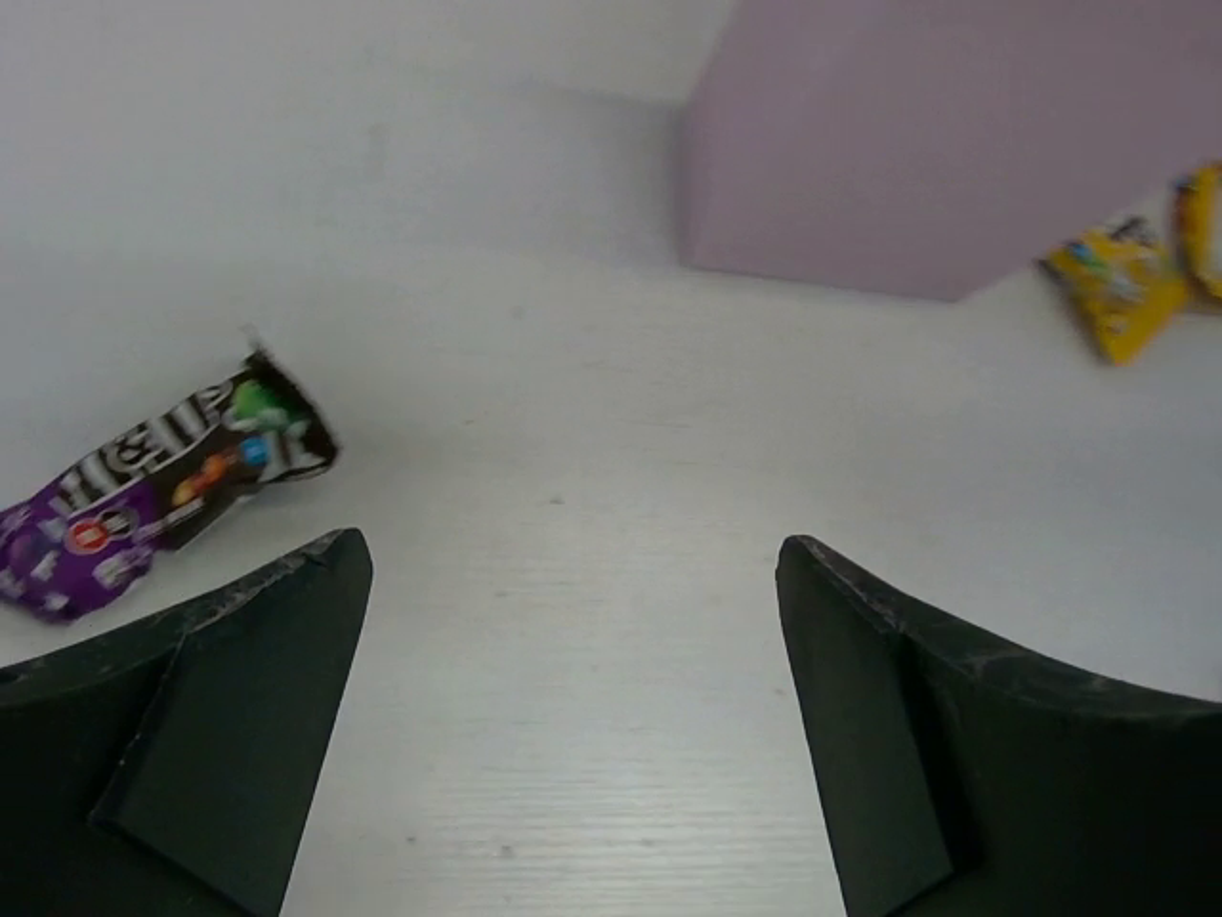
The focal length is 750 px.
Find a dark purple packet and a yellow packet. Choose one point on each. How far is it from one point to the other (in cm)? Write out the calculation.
Dark purple packet: pixel (146, 491), depth ≈ 24.3 cm
Yellow packet: pixel (1117, 272), depth ≈ 37.3 cm
Gap in the image plane ≈ 42.3 cm
Depth gap = 37.3 − 24.3 = 13.0 cm
Distance = √(gap in the image plane² + depth gap²) = √(42.3² + 13.0²) = 44.3 cm
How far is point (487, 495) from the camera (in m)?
0.30
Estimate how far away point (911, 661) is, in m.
0.09
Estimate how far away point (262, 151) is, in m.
0.30
